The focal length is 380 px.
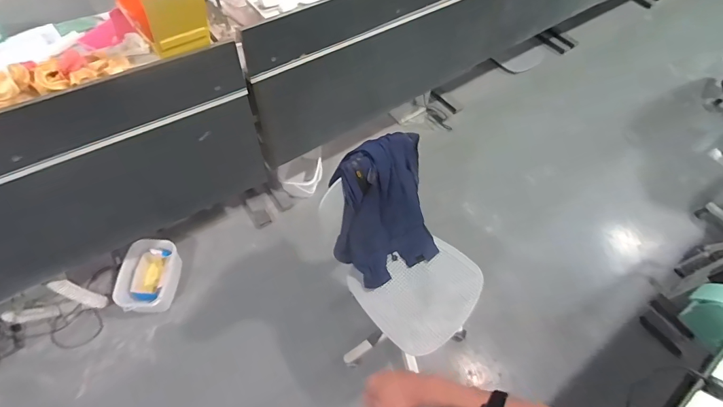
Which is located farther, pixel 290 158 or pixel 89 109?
pixel 290 158

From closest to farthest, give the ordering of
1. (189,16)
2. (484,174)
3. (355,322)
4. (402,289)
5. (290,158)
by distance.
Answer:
1. (189,16)
2. (402,289)
3. (355,322)
4. (290,158)
5. (484,174)

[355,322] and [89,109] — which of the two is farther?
[355,322]

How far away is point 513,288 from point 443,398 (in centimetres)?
136.2

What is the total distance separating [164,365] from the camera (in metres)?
1.61

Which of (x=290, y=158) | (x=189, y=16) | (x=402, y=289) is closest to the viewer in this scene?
(x=189, y=16)

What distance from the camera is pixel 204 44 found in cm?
99.9

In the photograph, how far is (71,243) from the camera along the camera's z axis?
1586 millimetres

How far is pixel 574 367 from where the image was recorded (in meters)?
1.61

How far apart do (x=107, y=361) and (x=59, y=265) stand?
1.418 ft

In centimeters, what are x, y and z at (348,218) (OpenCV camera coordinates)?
(-3.4, 4.1, 102.2)

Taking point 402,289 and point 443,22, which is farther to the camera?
point 443,22

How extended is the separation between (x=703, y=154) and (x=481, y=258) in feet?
4.33

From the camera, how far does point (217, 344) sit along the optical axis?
1730 millimetres

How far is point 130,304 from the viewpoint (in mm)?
1565

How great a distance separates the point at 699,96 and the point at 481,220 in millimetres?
1452

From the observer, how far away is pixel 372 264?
1154mm

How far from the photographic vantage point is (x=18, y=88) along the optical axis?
0.85 m

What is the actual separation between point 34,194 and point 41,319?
49.5cm

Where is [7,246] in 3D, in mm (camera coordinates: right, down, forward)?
(-1281, 156, 1386)

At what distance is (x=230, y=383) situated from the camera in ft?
5.61

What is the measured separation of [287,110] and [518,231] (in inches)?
47.88

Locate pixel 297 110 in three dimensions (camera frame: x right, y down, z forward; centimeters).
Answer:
(-30.3, -43.7, 180.5)
